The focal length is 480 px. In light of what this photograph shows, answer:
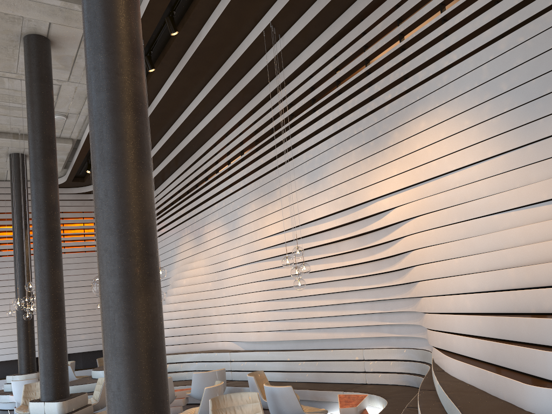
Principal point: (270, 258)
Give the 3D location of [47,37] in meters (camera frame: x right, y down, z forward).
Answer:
(-3.34, -3.31, 7.12)

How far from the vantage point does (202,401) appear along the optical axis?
5940 mm

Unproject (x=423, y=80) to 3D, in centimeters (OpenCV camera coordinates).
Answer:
(167, -195, 520)

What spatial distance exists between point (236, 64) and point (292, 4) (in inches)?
64.7

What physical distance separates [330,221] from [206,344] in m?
4.55

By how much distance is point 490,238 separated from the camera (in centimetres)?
444

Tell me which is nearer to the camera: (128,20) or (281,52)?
(128,20)

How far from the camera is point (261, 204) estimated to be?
8.28m

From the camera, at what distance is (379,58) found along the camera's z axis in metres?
5.77

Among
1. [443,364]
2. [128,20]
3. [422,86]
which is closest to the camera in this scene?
[128,20]

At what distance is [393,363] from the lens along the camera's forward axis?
691 cm

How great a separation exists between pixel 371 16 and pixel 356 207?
2373 millimetres

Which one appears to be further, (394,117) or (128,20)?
(394,117)

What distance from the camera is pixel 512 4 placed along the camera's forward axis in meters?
4.29

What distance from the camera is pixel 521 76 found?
4.24 m

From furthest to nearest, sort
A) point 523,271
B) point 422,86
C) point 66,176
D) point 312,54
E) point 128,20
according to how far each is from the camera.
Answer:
1. point 66,176
2. point 312,54
3. point 422,86
4. point 523,271
5. point 128,20

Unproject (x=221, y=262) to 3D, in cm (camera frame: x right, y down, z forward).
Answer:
(-101, 9, 976)

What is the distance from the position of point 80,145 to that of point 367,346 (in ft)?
27.9

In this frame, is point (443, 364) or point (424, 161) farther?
point (424, 161)

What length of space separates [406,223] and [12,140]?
9433mm

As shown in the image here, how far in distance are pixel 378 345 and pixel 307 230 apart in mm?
2021

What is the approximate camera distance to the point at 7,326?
13920mm

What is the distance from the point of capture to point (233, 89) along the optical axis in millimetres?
8368
